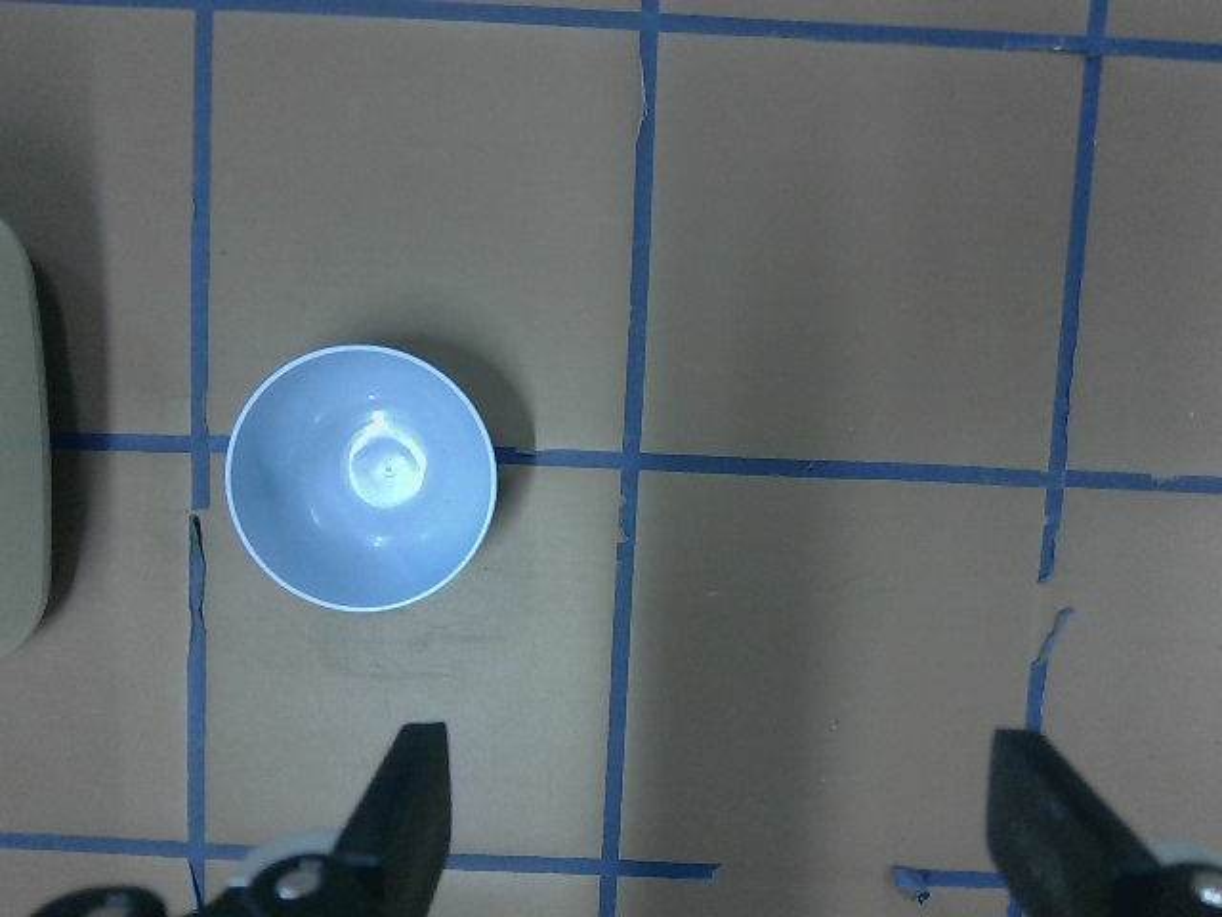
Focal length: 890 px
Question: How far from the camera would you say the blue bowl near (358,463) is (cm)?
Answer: Looks like 50.0 centimeters.

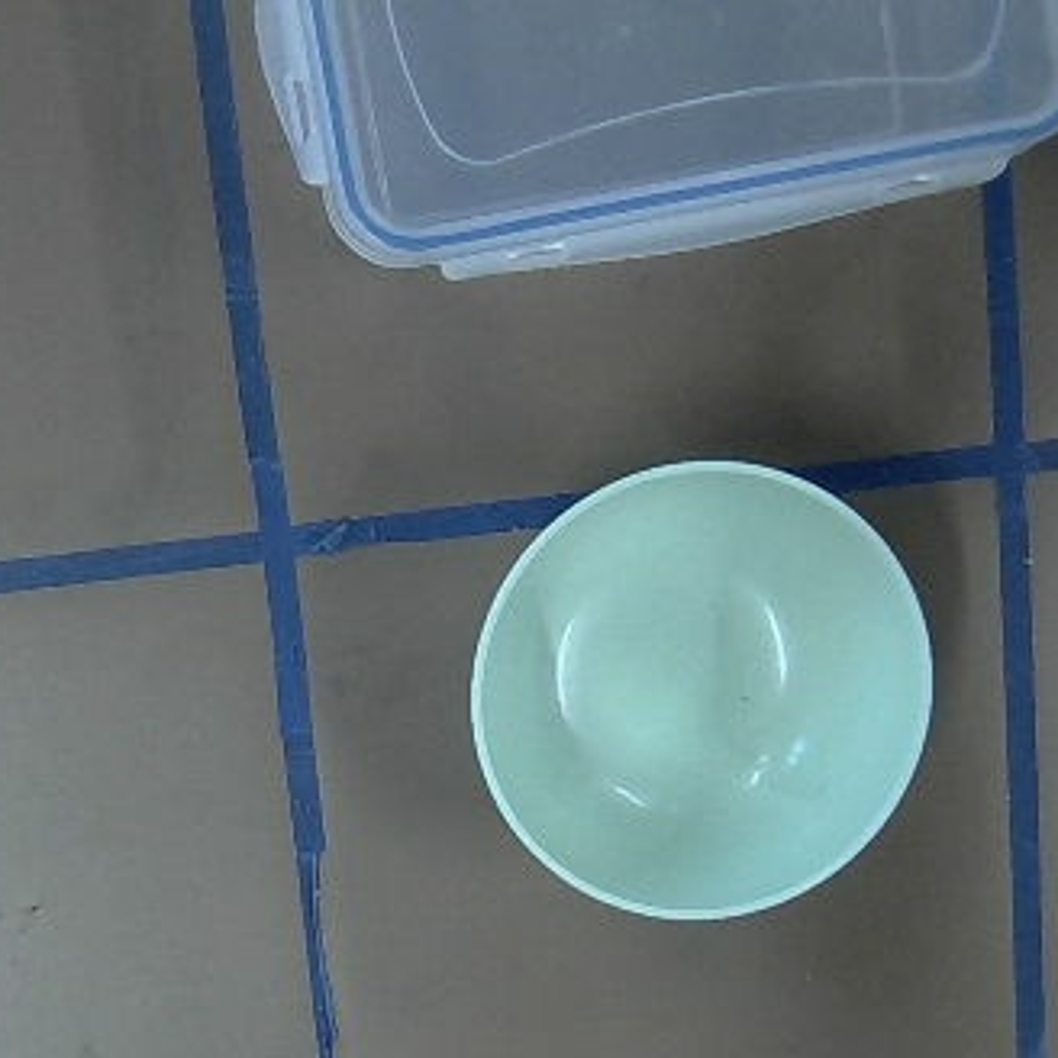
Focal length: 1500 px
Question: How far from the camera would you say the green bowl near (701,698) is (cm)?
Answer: Looks like 49.0 centimeters.

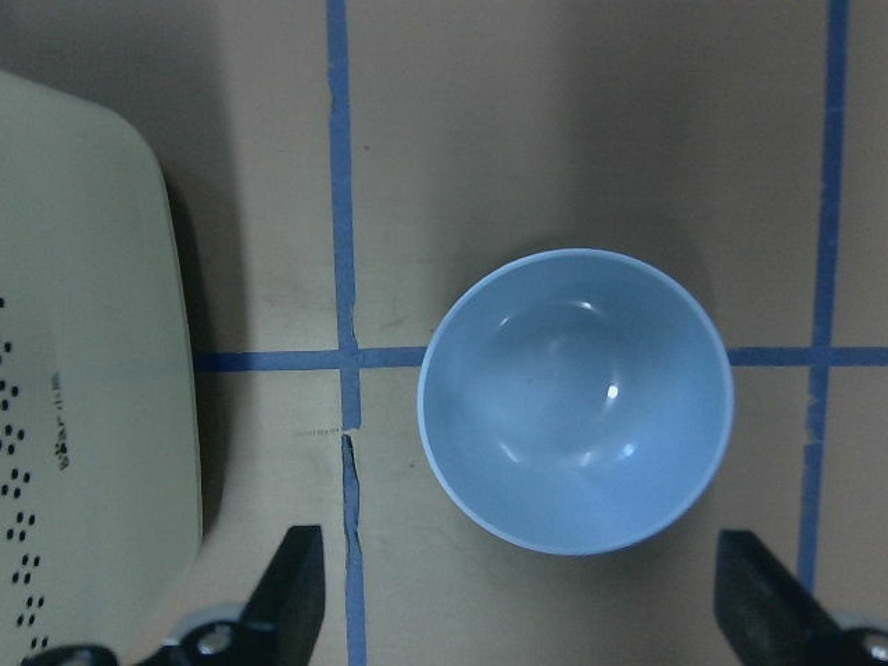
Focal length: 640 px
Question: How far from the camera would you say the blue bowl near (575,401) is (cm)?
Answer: Looks like 33.5 centimeters.

